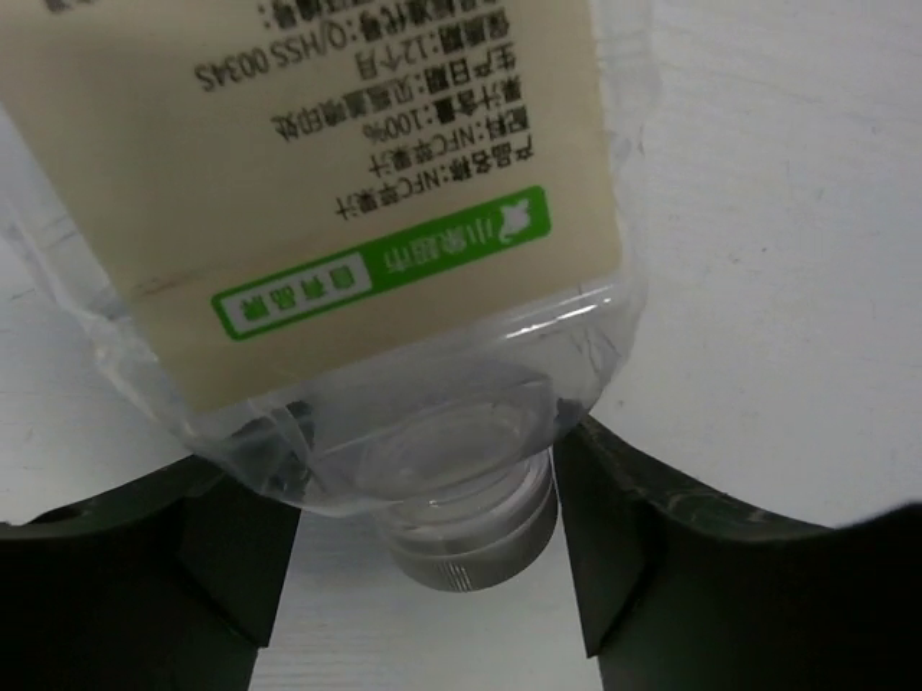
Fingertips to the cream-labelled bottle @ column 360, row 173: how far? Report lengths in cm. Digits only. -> 10.2
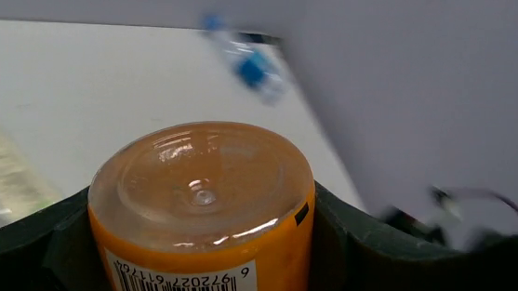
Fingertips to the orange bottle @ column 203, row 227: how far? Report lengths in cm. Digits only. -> 6.3
